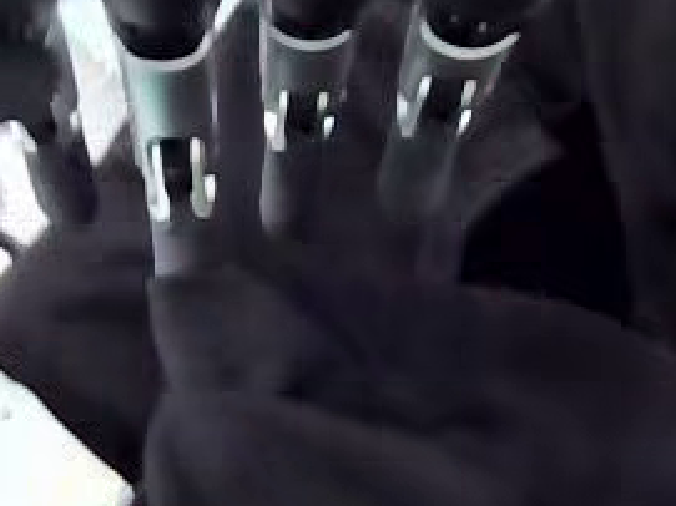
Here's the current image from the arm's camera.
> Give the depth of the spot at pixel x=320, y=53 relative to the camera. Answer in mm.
138
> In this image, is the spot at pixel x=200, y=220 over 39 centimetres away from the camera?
nope
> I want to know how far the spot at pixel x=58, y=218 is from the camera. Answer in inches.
6.6
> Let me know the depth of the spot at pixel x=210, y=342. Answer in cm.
15.9
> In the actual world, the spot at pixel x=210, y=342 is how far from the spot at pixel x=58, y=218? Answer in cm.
4.3
